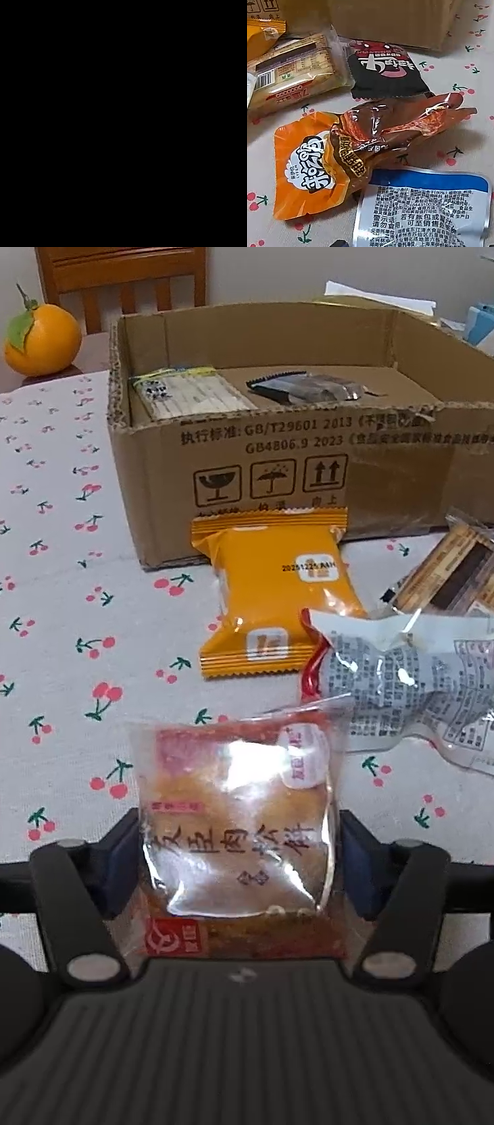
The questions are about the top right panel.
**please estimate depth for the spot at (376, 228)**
About 6.3 inches.

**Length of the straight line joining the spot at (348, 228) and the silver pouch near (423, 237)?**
About 1.7 inches.

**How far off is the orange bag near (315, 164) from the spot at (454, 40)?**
About 6.9 inches.

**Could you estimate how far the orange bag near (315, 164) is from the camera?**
About 7.2 inches.

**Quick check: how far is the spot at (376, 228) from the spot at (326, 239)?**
About 1.2 inches.

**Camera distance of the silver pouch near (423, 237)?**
About 6.0 inches.

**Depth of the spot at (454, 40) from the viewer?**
About 10.6 inches.

